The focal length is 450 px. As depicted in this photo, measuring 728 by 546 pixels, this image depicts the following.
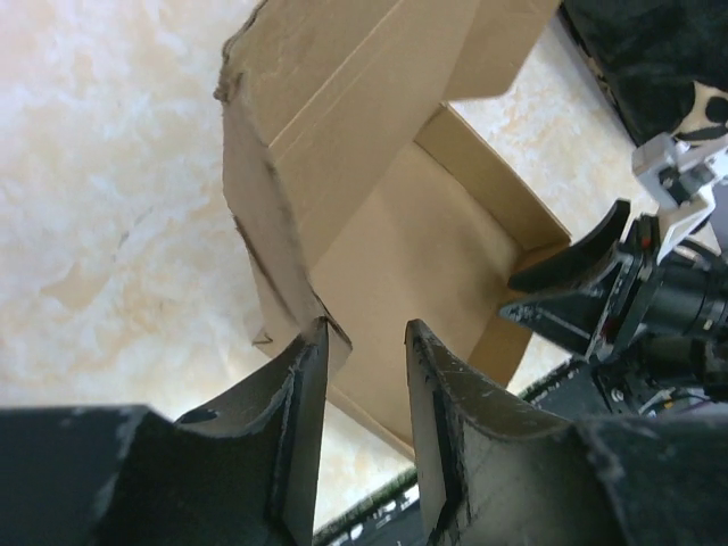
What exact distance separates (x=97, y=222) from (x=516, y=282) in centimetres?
35.0

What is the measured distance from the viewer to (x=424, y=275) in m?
0.43

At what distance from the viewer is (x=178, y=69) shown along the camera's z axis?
36.0 cm

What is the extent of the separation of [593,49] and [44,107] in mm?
586

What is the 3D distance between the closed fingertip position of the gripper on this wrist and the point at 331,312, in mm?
235

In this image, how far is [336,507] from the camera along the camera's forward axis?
358 mm

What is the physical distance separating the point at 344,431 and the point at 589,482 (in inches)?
14.15

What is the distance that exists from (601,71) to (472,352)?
16.47 inches

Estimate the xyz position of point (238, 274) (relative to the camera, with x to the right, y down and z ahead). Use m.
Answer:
(-0.105, 0.001, 0.355)

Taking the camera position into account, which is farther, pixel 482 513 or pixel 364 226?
pixel 364 226

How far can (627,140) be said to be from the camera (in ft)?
1.97

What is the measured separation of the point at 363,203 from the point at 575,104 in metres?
0.35

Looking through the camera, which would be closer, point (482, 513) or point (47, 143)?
point (482, 513)

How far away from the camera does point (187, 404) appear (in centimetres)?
32.4

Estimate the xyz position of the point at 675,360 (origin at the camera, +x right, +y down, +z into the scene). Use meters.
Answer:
(0.340, 0.096, 0.489)

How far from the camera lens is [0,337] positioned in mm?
284

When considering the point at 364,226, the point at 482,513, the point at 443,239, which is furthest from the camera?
the point at 443,239

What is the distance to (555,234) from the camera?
45.2cm

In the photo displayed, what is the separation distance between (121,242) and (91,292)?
0.04 meters

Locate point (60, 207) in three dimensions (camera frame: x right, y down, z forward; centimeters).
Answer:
(-21.8, -4.7, 31.0)

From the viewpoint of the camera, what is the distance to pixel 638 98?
1.771ft

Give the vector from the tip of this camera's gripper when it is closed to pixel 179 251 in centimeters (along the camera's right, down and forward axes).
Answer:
(-14.7, -3.6, 18.9)

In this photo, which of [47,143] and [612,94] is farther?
[612,94]

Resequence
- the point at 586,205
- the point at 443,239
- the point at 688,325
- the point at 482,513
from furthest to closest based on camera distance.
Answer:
the point at 586,205 > the point at 443,239 > the point at 688,325 > the point at 482,513

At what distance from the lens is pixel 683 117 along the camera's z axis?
0.53 m

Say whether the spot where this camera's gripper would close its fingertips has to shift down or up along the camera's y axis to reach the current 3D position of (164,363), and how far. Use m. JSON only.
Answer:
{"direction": "down", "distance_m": 0.046}

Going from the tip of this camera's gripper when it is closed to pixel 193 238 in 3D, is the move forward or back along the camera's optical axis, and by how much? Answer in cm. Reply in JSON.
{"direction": "forward", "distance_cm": 19.5}
